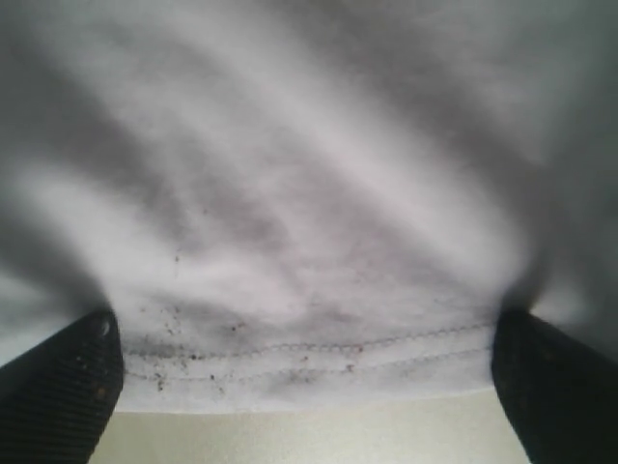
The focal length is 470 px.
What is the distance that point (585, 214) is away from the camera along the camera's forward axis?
10.3cm

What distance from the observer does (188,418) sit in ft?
0.429

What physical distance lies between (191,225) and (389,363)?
0.060 meters

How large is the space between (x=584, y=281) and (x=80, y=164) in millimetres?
113

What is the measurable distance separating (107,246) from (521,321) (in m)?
0.096

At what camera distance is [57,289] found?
114 millimetres

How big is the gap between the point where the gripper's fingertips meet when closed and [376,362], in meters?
0.016

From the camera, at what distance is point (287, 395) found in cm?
12.3

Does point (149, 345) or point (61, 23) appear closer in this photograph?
point (61, 23)

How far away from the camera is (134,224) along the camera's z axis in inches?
4.21

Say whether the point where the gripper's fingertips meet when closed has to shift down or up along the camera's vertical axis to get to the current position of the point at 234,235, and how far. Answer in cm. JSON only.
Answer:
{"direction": "up", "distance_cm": 2.9}

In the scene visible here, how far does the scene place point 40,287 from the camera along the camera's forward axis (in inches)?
4.45

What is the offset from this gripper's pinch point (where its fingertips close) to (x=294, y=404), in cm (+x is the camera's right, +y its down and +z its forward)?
(-0.5, 1.6, 0.3)

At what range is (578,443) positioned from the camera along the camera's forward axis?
8.9cm

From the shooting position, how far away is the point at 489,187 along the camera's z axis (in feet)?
0.336

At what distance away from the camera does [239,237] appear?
0.109 m

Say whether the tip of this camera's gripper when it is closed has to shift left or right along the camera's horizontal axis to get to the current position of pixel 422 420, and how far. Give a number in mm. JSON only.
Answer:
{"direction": "right", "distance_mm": 30}

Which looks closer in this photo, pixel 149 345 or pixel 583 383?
pixel 583 383

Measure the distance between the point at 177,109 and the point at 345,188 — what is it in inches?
1.54

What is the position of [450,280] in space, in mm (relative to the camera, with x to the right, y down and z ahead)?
(33, 16, 111)

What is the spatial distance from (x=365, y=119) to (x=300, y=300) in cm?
4.6

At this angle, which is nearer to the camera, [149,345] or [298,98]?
[298,98]

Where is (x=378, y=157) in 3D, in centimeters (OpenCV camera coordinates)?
(1.5, -1.2, 10.1)

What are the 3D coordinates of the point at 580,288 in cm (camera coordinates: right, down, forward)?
(6.2, 1.7, 10.9)

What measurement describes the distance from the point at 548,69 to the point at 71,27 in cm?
9.1
